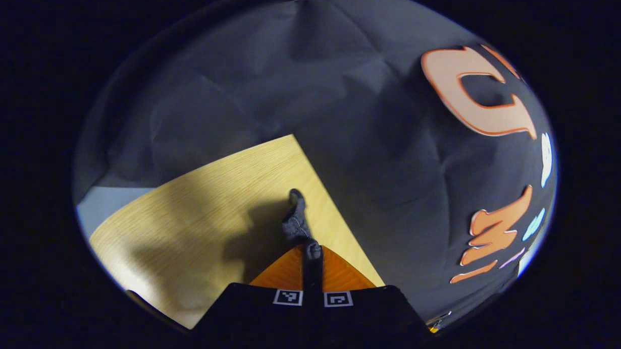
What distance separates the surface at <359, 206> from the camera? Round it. 53 centimeters
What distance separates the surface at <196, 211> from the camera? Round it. 18 centimeters
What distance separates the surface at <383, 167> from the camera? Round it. 43 centimeters
